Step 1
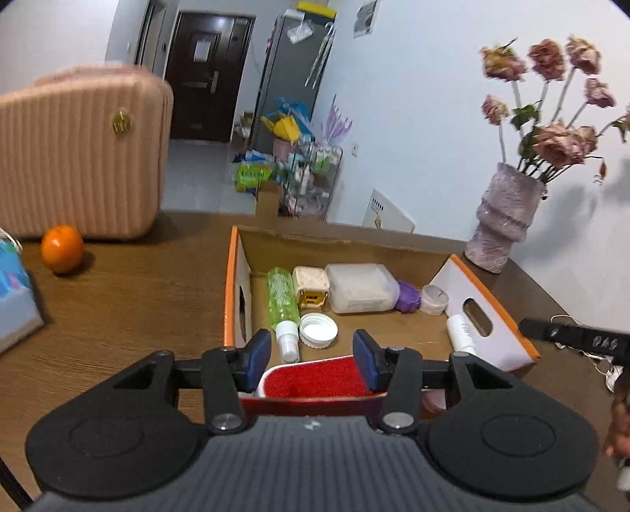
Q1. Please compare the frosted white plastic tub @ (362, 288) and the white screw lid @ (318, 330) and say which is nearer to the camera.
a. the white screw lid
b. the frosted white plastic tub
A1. a

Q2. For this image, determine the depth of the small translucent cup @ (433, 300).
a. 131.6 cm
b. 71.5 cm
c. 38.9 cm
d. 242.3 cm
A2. c

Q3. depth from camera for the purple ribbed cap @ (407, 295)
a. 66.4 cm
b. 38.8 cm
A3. b

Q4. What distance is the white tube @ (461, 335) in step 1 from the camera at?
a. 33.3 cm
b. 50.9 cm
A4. a

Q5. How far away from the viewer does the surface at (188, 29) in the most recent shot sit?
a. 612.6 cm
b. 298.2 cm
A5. b

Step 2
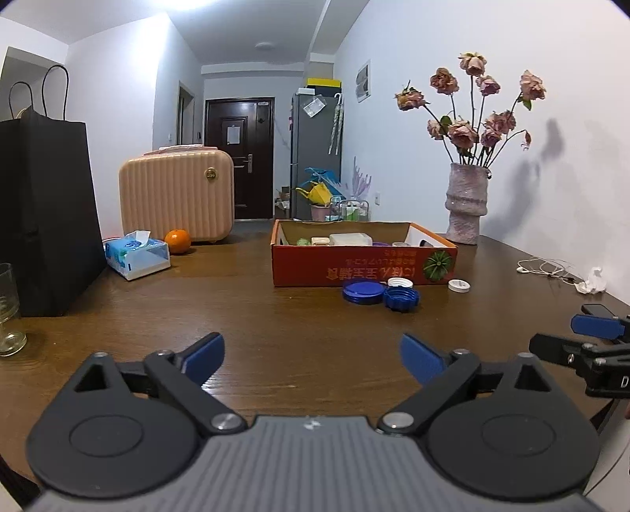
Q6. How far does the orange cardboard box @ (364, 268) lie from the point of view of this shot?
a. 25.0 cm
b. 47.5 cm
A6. b

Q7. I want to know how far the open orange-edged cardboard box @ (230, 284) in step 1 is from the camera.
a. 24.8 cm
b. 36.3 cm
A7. a

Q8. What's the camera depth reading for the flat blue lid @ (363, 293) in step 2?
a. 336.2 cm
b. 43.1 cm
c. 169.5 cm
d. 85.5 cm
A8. b

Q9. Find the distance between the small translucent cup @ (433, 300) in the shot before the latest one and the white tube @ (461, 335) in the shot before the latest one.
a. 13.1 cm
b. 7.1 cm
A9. b

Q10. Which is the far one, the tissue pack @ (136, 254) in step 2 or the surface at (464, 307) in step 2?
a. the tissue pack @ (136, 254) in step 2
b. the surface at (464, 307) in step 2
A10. a

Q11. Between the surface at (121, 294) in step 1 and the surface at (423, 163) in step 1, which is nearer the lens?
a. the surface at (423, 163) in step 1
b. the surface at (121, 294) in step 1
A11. b

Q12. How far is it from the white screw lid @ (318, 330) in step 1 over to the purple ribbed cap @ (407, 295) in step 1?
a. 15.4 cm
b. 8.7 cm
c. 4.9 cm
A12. a

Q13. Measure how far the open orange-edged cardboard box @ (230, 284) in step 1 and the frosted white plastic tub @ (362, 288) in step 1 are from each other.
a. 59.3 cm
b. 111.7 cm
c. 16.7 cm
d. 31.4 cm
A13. c

